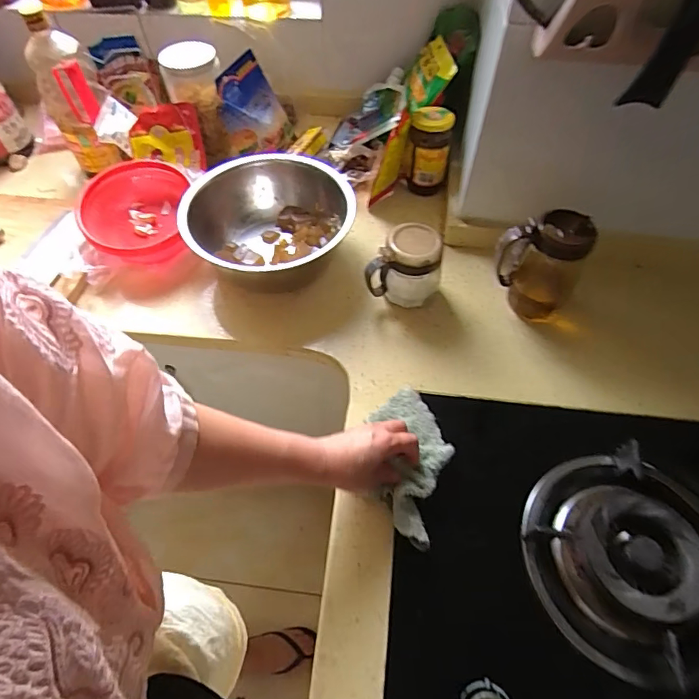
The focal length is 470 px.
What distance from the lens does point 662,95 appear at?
0.429 m

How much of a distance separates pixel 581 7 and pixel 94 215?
0.683m

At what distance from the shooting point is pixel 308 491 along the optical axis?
1251 millimetres

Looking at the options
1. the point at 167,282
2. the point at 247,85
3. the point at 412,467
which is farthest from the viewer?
the point at 247,85

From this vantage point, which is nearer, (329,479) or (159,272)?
(329,479)

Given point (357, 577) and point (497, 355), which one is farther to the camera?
point (497, 355)

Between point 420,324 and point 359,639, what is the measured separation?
1.266 feet

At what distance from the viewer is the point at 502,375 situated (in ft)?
1.941

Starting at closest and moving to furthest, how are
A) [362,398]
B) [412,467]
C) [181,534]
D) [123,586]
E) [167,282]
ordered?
[123,586]
[412,467]
[362,398]
[167,282]
[181,534]

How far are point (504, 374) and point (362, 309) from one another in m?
0.216

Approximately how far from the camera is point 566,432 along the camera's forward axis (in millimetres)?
829

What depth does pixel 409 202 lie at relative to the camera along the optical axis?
2.589 ft

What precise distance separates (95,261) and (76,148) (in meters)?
0.242

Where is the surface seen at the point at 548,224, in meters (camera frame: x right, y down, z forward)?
(0.244, -0.153, 0.570)

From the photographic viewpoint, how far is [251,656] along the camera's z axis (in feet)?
3.391

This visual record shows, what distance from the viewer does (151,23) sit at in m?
0.834

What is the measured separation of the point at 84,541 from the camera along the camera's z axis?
256 mm

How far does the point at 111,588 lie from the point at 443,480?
72.0 centimetres

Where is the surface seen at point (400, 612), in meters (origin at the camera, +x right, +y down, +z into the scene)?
(0.089, 0.454, 0.802)

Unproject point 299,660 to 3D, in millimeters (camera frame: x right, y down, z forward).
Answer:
(-109, 678, 1008)

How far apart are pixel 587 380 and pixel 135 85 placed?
3.010 feet

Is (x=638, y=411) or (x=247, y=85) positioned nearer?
(x=638, y=411)

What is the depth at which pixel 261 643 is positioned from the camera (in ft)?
3.431
